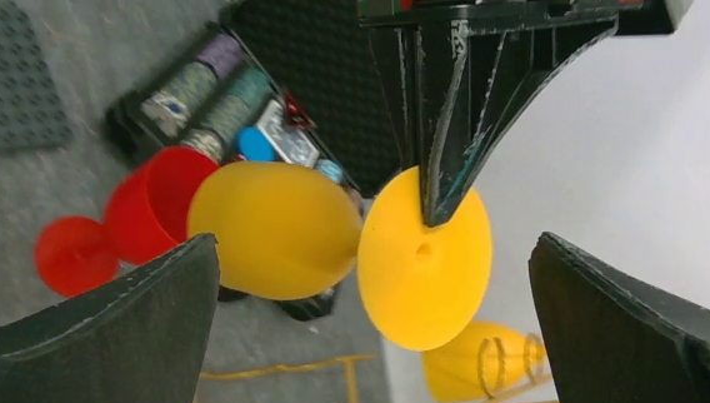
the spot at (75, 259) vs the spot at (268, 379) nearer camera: The spot at (75, 259)
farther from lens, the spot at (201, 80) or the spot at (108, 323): The spot at (201, 80)
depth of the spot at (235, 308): 61.8 centimeters
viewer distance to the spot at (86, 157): 53.0 centimeters
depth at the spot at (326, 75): 74.4 centimeters
